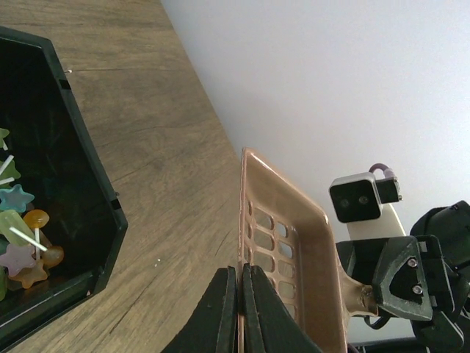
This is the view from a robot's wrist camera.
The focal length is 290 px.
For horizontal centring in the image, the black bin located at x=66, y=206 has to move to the right.
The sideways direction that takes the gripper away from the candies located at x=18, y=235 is right.
